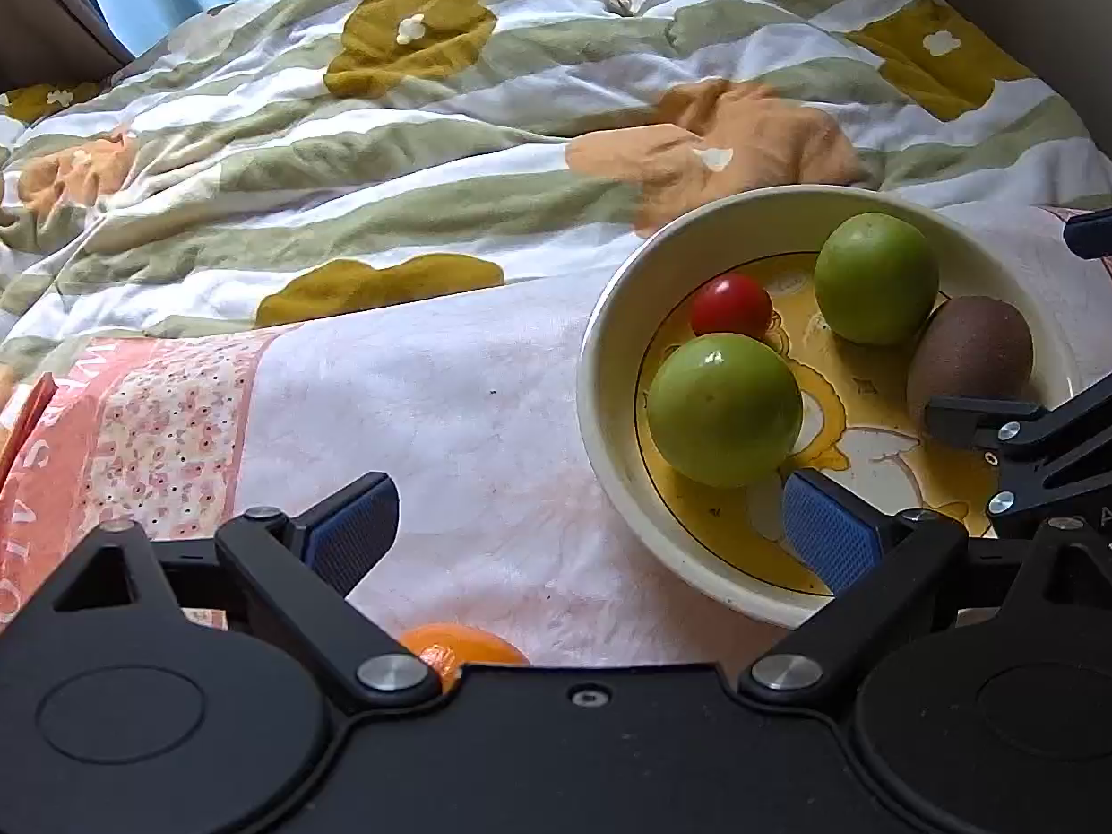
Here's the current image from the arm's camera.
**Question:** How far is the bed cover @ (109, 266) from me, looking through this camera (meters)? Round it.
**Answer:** 0.69m

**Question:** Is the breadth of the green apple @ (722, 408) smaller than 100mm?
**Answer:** yes

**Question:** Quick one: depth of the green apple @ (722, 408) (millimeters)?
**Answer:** 212mm

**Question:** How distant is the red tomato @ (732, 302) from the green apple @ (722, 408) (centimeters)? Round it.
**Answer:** 6cm

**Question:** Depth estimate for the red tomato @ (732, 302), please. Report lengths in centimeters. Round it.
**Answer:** 26cm

